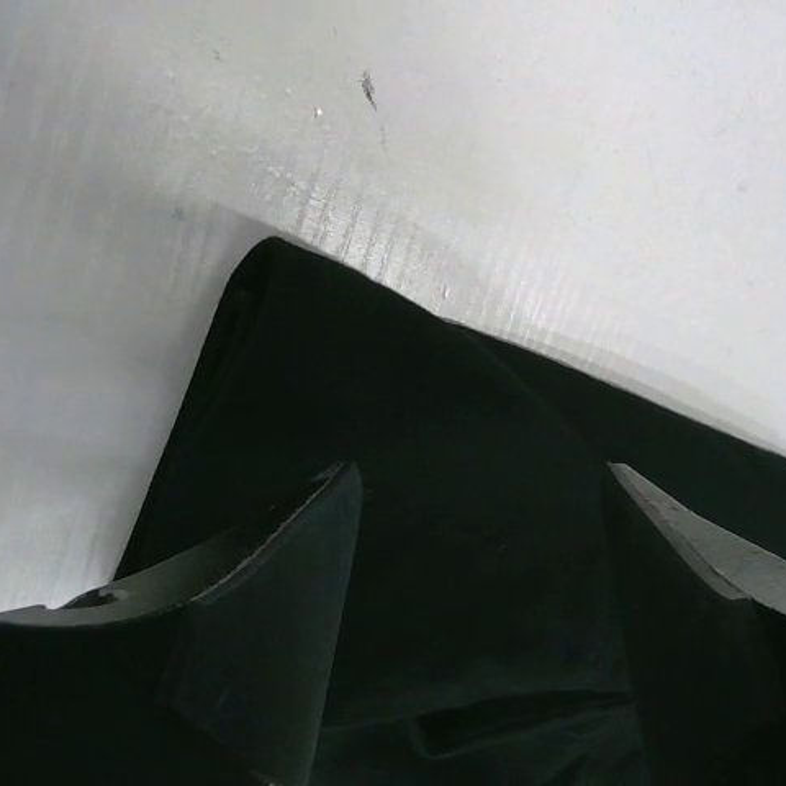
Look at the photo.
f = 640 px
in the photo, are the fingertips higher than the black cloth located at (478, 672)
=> yes
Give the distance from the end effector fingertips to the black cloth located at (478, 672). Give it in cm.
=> 8.6 cm
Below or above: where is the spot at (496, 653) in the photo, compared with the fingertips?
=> below
